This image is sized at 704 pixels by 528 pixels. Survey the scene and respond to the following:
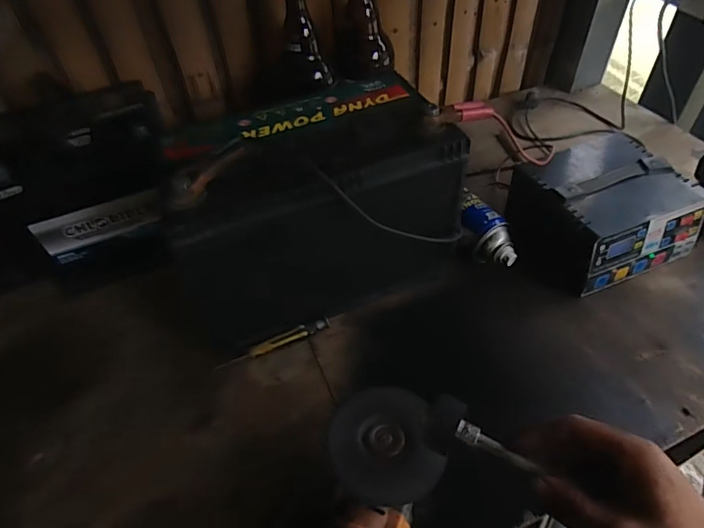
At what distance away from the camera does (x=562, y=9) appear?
32.76 inches

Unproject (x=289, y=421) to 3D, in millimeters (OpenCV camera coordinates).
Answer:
(-66, 165, 479)

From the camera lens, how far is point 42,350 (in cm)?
55.7

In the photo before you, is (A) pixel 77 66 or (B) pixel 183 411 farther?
(A) pixel 77 66

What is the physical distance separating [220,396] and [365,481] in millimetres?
215

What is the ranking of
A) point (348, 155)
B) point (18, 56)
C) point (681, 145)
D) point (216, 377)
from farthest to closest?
point (681, 145) → point (18, 56) → point (216, 377) → point (348, 155)

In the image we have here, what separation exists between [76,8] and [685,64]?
96.8 cm

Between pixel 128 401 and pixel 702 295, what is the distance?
0.682 meters

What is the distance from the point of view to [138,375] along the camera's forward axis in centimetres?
54.1

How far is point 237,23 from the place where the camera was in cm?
65.7

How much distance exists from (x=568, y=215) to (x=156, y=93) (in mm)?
589

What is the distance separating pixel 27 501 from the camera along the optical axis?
0.436m

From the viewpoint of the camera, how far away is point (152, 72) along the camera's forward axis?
0.654m

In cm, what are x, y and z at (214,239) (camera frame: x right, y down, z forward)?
(-14.1, -2.5, 47.1)

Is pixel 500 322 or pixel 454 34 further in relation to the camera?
pixel 454 34

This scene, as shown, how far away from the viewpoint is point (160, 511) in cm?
41.5

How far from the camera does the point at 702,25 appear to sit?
2.432 ft

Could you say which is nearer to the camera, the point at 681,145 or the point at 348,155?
the point at 348,155

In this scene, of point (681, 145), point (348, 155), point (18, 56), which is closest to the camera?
point (348, 155)

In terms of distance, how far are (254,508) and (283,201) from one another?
30.1 centimetres

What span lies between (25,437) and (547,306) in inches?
23.88

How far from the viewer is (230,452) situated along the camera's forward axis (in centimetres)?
45.8

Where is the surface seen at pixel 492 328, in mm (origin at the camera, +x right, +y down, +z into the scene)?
(171, 78, 555)
